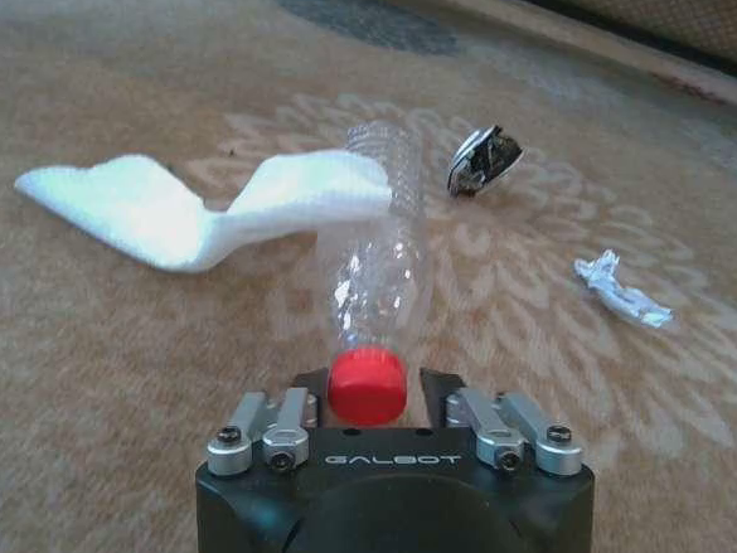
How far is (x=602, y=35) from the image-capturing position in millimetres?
1575

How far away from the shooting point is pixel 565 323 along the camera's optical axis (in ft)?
1.084

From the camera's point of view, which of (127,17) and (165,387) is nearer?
(165,387)

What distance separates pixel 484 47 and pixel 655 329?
0.757 meters

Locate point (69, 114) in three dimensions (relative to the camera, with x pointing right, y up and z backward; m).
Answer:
(-0.222, 0.121, -0.355)

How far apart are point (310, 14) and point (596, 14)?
136.4cm

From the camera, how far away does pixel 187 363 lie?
221 mm

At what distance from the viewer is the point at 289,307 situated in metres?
0.267

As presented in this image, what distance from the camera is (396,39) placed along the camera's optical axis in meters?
0.800

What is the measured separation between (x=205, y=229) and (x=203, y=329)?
0.049m

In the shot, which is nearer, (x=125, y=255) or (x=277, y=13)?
(x=125, y=255)

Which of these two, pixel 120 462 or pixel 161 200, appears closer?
pixel 120 462

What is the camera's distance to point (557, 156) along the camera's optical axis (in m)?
0.579

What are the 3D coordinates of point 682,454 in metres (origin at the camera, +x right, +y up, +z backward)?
(0.168, -0.095, -0.269)

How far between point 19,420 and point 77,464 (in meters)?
0.030

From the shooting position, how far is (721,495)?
254 millimetres

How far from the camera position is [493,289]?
13.23 inches
